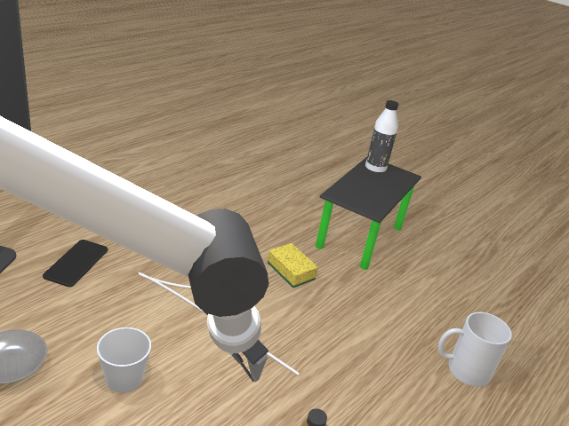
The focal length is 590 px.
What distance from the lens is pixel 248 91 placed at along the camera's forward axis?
220.6 cm

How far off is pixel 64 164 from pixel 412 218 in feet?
4.157

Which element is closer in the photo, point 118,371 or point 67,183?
point 67,183

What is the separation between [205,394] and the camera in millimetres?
1025

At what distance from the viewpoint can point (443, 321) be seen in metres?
1.273

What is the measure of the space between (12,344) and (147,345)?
0.251 m

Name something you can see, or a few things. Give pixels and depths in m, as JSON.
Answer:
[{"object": "cup", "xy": [124, 352], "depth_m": 1.038}, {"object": "sponge", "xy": [292, 264], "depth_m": 1.303}, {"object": "phone", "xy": [75, 263], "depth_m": 1.250}, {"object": "bottle", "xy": [383, 138], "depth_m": 1.427}]

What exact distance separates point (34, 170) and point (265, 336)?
2.561 ft

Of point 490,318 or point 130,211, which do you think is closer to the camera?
point 130,211

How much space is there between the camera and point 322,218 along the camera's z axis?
4.561ft

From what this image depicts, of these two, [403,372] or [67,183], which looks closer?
[67,183]

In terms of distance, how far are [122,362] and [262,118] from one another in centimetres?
116.2

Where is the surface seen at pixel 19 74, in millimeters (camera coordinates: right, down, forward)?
(-557, -290, 1237)

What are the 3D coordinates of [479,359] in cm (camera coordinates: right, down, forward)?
(36.2, 27.3, 109.4)

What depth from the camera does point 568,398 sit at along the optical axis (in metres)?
1.137

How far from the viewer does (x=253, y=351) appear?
637 mm

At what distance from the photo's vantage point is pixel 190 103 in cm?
204.3

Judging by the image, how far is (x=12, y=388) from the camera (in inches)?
38.57
